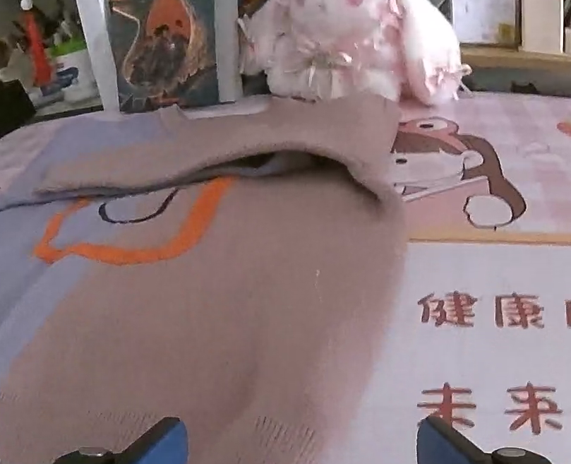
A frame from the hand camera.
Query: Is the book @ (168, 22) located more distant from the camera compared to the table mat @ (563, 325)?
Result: yes
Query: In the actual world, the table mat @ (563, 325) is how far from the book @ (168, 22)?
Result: about 21.3 inches
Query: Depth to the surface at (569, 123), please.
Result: about 17.9 inches
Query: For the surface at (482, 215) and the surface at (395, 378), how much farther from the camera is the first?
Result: about 4.2 inches
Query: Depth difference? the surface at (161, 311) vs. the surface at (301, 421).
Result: about 2.7 inches
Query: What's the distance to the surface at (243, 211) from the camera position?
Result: about 13.5 inches
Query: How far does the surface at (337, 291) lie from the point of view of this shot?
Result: about 10.1 inches
